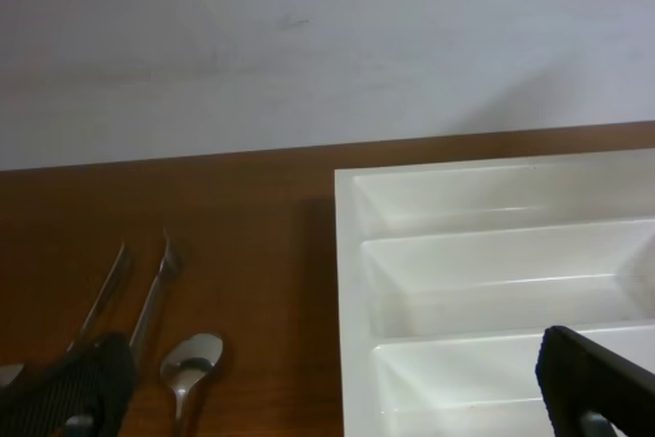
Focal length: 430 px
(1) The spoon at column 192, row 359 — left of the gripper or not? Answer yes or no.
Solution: yes
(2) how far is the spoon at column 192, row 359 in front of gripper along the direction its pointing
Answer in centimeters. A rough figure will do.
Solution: 15 centimeters
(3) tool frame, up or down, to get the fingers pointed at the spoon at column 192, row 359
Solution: down
